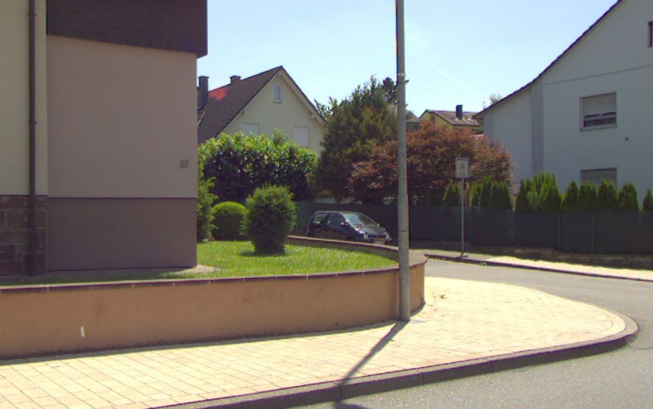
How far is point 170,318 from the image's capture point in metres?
7.10

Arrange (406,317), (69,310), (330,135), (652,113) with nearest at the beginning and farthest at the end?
(69,310) < (406,317) < (652,113) < (330,135)

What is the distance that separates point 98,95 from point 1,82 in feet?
5.57

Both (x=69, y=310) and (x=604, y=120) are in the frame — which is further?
(x=604, y=120)

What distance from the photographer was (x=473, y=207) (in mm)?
25531

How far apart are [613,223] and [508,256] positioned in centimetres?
307

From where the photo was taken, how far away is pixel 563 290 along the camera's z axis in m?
14.3

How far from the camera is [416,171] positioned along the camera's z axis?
1099 inches

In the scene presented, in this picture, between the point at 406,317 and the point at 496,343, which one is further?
the point at 406,317

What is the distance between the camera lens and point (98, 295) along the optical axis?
658 cm

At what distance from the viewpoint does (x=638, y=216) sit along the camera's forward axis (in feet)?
72.9

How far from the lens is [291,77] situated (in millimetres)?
48629

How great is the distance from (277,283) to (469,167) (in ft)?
68.7

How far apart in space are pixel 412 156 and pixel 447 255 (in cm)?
721

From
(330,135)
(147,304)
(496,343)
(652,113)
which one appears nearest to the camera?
(147,304)

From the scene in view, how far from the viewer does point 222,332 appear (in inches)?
298

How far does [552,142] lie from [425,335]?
26396mm

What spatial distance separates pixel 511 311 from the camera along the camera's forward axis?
10471 millimetres

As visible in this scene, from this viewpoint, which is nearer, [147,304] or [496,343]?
[147,304]

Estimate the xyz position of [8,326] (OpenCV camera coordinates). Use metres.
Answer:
(-2.89, 1.07, 5.92)

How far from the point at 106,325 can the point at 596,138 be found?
28.3 m

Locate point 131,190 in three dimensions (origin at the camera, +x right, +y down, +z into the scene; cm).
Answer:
(-321, -23, 1105)

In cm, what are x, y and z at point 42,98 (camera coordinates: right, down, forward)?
(-433, -157, 1005)
